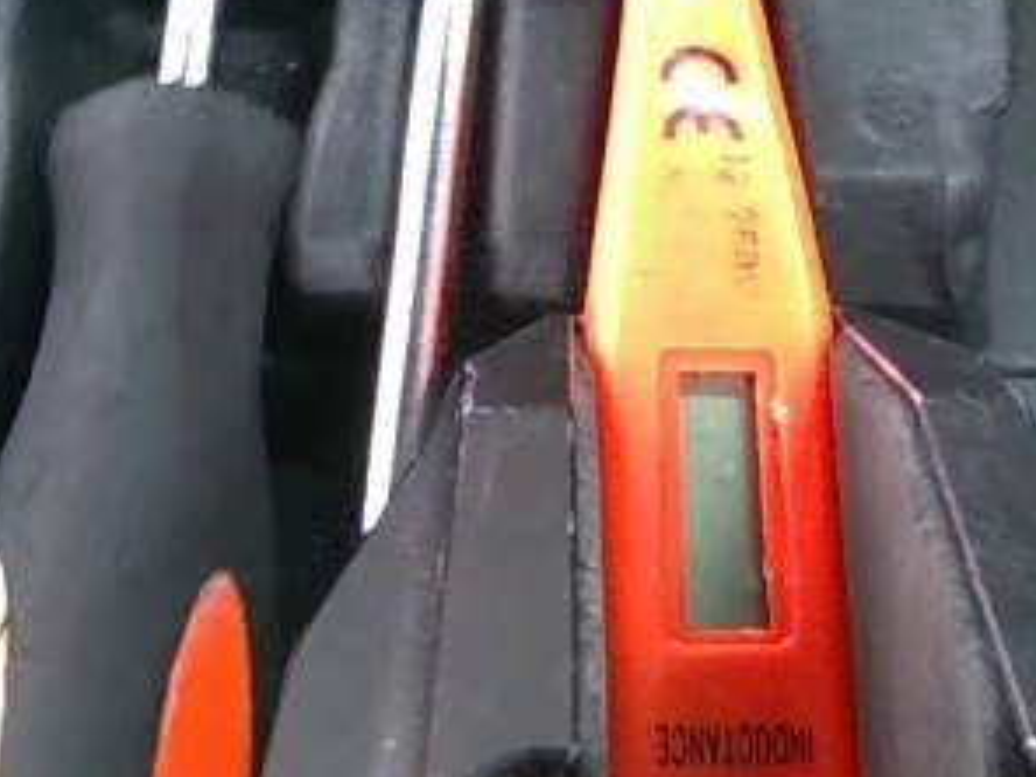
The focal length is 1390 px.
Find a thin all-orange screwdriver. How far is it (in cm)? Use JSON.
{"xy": [705, 145], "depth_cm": 9.9}
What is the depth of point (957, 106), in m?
0.108
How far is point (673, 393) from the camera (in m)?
0.090
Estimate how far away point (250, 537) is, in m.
0.102
